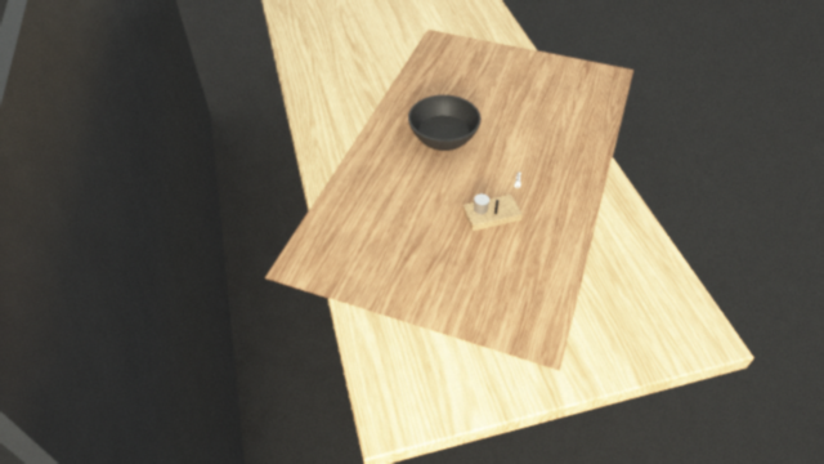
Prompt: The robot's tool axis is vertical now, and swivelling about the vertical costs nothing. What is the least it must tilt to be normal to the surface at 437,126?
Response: 0 degrees

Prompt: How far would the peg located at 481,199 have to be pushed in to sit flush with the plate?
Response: 2.1 centimetres

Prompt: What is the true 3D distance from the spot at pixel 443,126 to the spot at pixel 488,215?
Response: 22.6 centimetres

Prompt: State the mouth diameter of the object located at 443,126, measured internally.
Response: 11.7 centimetres

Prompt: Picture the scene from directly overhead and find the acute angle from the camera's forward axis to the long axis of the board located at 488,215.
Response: 74 degrees

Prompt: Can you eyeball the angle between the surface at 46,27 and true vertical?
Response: 0 degrees

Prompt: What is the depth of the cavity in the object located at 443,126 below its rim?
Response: 3.2 centimetres

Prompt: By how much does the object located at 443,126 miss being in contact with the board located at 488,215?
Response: 12.1 centimetres

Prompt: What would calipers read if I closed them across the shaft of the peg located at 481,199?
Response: 2.2 centimetres

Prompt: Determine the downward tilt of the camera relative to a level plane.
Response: 49 degrees

